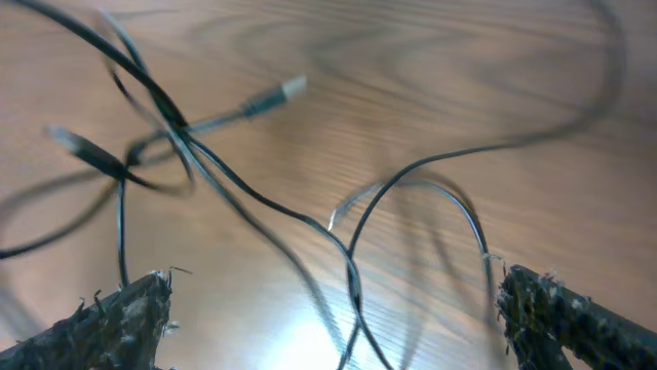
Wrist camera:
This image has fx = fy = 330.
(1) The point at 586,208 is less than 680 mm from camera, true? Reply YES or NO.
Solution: YES
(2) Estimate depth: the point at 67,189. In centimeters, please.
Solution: Maybe 52.5 cm.
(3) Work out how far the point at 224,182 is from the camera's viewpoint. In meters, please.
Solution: 0.415 m from the camera.
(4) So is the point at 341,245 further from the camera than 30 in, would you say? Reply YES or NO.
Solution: NO
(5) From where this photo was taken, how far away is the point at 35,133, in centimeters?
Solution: Depth: 58.5 cm.
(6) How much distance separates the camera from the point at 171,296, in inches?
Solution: Approximately 16.3 in.
